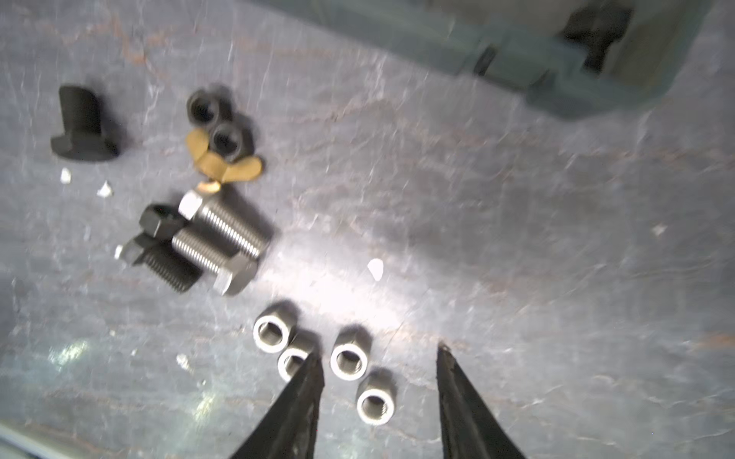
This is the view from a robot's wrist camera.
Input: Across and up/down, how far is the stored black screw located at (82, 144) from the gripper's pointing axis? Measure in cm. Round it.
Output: 18 centimetres left, then 6 centimetres up.
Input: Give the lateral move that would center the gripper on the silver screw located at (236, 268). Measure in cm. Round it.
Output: 9 centimetres left.
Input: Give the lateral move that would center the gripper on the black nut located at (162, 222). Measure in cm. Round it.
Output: 13 centimetres left.
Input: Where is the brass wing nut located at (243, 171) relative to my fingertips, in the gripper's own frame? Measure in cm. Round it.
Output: 8 centimetres left, then 4 centimetres up, then 9 centimetres forward.
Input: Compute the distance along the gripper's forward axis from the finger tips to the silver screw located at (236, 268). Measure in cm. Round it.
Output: Roughly 7 centimetres.
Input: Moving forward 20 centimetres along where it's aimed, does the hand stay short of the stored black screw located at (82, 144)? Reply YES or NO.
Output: NO.
